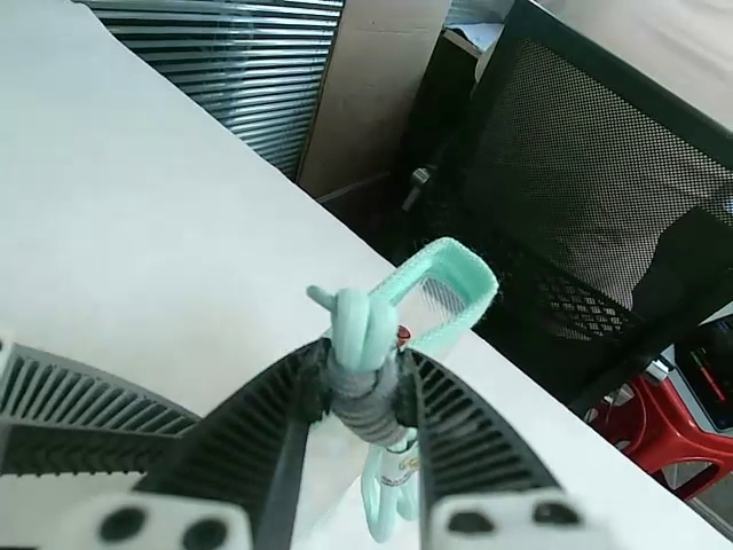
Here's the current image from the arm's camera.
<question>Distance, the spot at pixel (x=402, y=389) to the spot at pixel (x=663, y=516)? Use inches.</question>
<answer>Roughly 18.6in.</answer>
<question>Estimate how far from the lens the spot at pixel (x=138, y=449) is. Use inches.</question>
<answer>Somewhere near 5.2in.</answer>
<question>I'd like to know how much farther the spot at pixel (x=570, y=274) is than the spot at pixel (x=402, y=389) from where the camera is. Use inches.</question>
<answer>Approximately 23.6in.</answer>
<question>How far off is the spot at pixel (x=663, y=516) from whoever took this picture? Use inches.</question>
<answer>Depth: 18.5in.</answer>
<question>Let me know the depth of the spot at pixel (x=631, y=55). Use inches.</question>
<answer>I'd say 26.3in.</answer>
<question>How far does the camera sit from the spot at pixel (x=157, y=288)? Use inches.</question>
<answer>The depth is 15.6in.</answer>
